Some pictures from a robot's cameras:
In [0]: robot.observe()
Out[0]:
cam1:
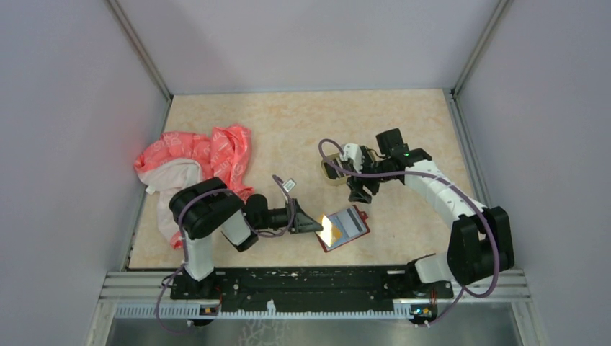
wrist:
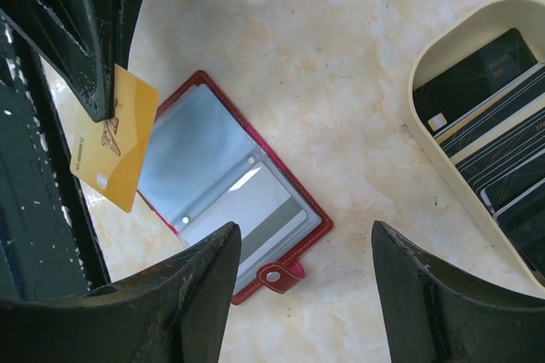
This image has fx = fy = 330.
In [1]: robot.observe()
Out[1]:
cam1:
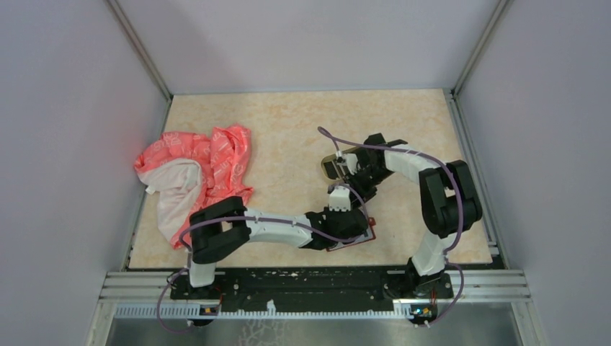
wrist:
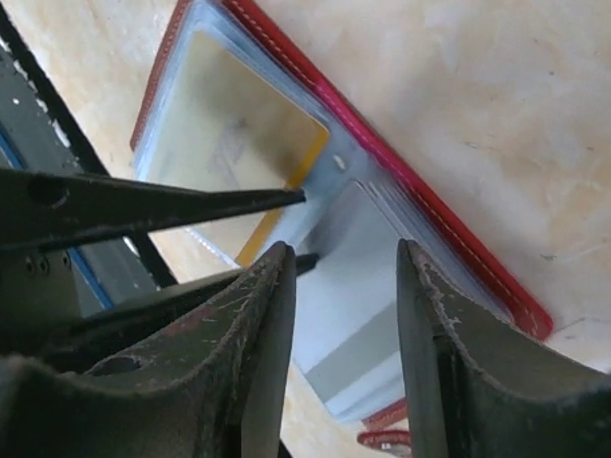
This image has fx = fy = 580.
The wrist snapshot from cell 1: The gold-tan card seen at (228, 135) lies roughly 3.1 inches from the fingertips.
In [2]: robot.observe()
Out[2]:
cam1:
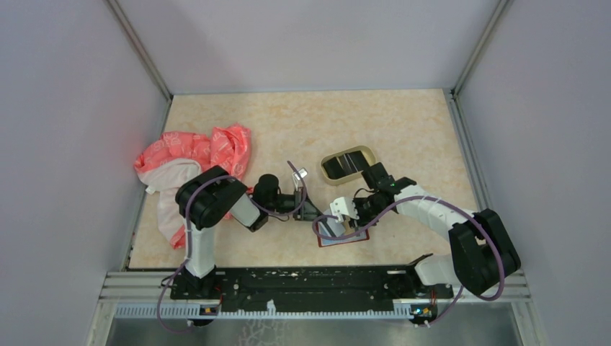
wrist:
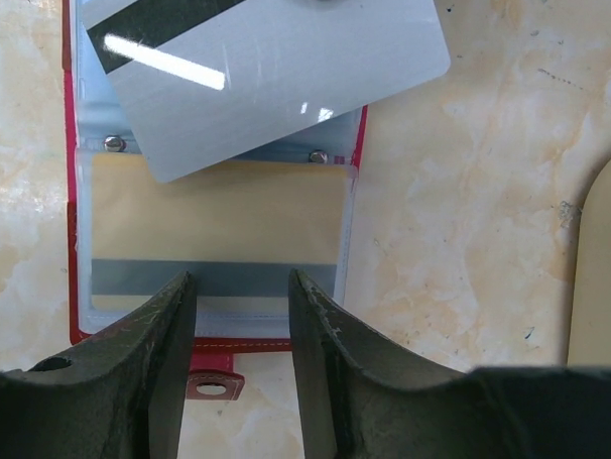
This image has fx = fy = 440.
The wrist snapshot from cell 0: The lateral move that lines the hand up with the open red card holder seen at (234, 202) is 2.2 inches to the left.
